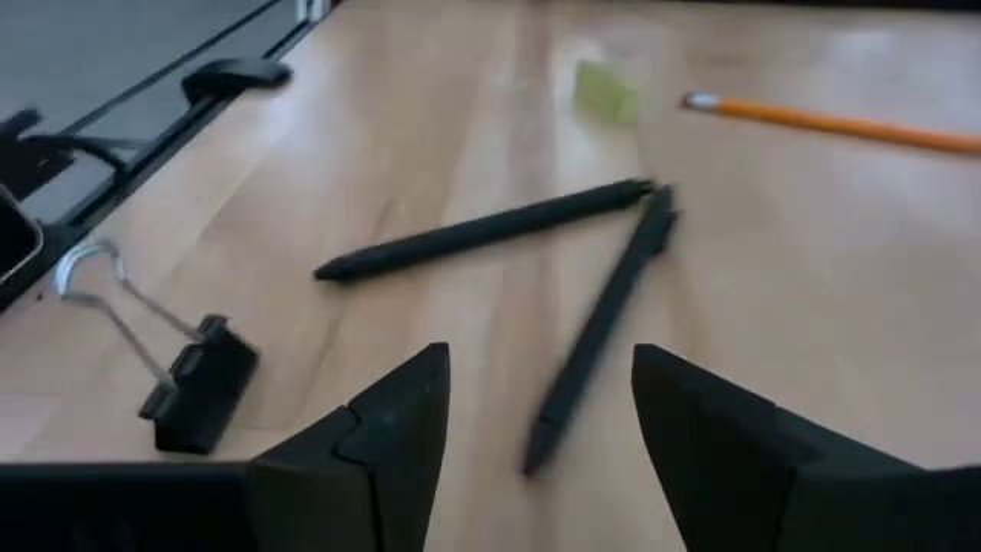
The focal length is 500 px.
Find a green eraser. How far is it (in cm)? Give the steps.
Position in the image: (604, 92)
Opposite edges: (593, 111), (616, 75)
Size in the image = √((616 − 593)² + (111 − 75)²) = 43 px
Real size ≈ 2.3 cm
Depth = focal length × real size / size in the image = 500 × 2.3 / 43 = 26.7 cm
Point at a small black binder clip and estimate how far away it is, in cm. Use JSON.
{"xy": [189, 407], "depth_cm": 12.4}
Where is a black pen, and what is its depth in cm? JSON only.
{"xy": [649, 239], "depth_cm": 18.7}
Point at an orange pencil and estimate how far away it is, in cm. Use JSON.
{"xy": [702, 101], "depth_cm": 28.5}
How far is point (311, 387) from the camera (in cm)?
14.4
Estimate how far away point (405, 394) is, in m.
0.078
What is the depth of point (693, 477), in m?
0.079
